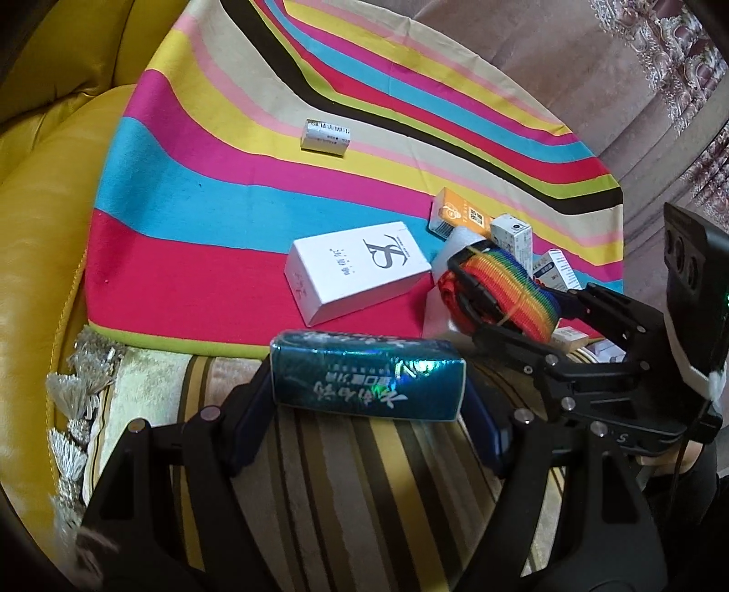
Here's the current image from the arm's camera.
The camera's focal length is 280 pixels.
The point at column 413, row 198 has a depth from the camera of 27.8 cm.
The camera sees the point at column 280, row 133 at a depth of 24.5 cm.
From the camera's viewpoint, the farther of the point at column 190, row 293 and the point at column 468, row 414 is the point at column 190, row 293.
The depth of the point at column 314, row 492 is 8.1 cm.
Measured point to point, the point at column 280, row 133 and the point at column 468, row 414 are 28.2 cm apart.
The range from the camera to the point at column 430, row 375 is 9.2 cm.
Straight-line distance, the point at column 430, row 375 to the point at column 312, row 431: 5.3 cm.
